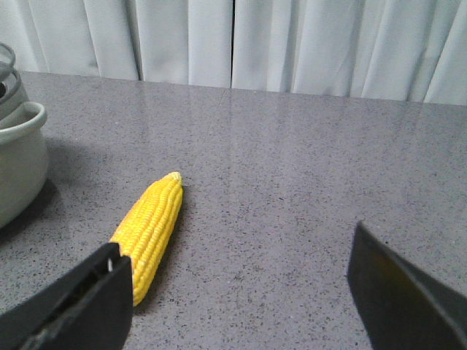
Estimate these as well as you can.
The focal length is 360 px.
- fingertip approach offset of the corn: 19.3cm
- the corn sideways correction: 8.0cm left
